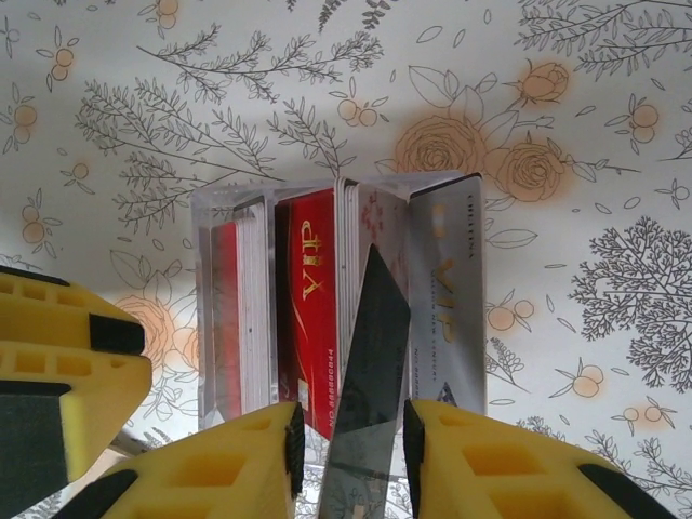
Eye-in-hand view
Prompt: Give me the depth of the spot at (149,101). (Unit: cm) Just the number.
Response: 21.0

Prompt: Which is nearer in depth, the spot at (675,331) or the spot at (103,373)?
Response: spot at (103,373)

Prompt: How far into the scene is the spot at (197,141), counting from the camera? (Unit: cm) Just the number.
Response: 20.8

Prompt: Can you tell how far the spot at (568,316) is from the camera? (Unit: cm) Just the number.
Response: 18.8

